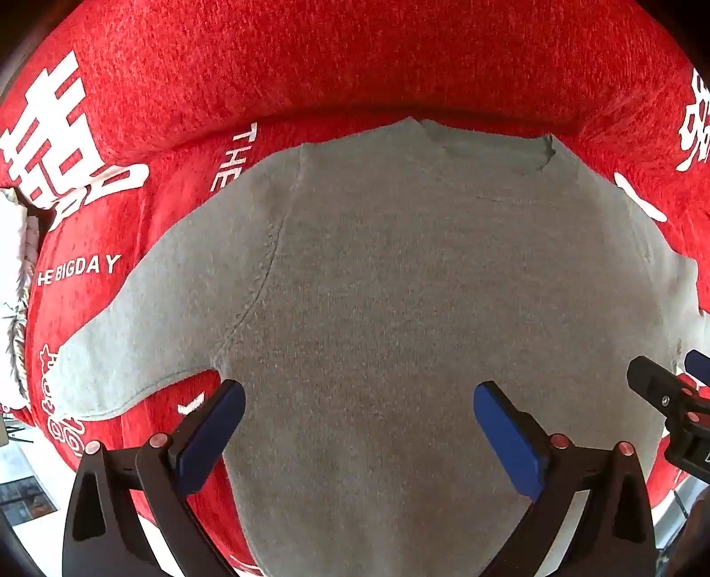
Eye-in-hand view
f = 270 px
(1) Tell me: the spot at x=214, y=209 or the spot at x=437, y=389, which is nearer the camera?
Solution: spot at x=437, y=389
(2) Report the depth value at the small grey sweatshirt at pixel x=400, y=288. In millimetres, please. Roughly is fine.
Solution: 167
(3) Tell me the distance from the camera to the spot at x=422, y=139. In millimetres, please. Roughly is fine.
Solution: 182
